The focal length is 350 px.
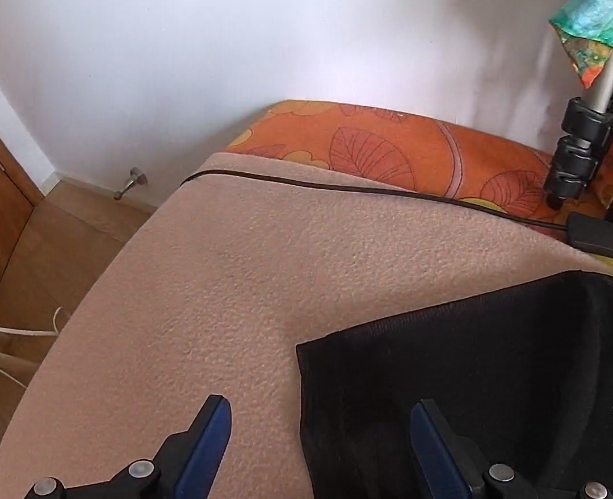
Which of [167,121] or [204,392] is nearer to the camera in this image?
[204,392]

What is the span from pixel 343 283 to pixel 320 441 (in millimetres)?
83

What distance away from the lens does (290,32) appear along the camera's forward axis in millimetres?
259

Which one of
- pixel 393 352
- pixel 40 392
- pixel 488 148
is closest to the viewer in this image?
pixel 393 352

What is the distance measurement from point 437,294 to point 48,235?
3.914ft

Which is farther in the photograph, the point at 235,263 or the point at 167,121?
the point at 167,121

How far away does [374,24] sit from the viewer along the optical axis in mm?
221

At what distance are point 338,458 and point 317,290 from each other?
3.48 inches

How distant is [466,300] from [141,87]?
1.509 feet

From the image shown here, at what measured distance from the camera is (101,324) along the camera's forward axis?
0.205 meters

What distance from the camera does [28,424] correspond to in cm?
16.6

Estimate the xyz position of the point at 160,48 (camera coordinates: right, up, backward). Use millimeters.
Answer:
(-166, 239, -331)

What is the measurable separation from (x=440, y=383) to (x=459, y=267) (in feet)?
0.225

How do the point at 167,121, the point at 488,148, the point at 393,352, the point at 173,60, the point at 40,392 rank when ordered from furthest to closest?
the point at 167,121 → the point at 173,60 → the point at 488,148 → the point at 40,392 → the point at 393,352

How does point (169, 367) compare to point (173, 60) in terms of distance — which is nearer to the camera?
point (169, 367)

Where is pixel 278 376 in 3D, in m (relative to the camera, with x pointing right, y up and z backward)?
(-0.014, -0.060, -0.159)

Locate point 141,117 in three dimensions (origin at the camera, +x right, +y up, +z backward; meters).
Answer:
(-0.246, 0.207, -0.459)

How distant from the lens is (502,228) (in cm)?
18.8

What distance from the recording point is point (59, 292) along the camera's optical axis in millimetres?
751

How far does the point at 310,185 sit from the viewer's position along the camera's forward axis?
24.2 cm

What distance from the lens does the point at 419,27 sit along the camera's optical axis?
0.206 meters

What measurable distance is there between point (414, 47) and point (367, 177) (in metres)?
0.111

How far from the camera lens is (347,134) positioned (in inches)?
10.94
